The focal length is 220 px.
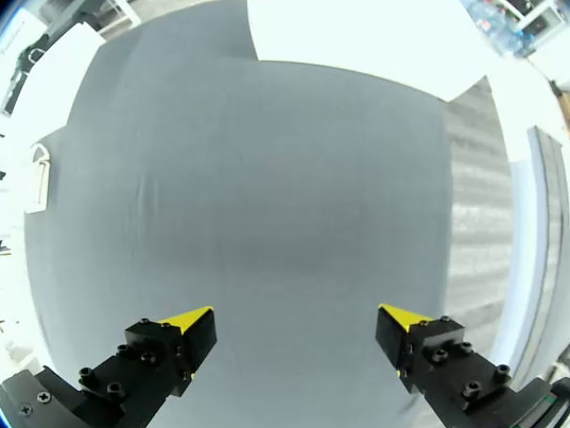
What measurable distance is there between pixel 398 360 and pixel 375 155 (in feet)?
1.00

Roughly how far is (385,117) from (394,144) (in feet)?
0.17

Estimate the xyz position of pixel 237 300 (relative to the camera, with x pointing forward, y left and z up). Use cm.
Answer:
(32.4, 7.4, -13.1)

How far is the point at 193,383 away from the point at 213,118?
1.603ft

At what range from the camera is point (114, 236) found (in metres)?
0.34

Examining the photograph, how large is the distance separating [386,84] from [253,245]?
364 mm

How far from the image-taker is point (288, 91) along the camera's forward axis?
0.34m

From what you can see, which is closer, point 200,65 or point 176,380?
point 176,380

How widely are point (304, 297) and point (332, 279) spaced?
2.00 inches

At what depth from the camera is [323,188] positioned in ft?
1.07

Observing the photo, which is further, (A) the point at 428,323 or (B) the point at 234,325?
(B) the point at 234,325

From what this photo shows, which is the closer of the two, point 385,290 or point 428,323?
point 428,323

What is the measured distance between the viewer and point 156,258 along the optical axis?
0.33 meters

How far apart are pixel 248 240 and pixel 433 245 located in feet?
0.98

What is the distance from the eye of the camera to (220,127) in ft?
1.11

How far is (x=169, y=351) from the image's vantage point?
0.06 m

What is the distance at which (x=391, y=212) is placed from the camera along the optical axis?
1.050ft

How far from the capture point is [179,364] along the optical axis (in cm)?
6.9

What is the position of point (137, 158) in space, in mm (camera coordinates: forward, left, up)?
(343, 272, 105)

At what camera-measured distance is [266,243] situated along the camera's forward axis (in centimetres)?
32.6

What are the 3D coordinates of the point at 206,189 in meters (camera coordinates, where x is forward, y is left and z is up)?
(0.334, 0.121, 0.038)
